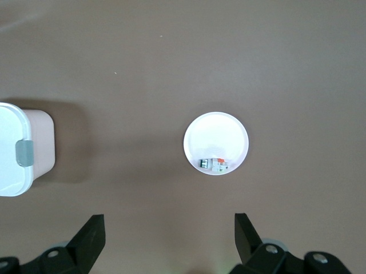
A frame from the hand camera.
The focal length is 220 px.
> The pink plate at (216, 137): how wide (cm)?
18.5 cm
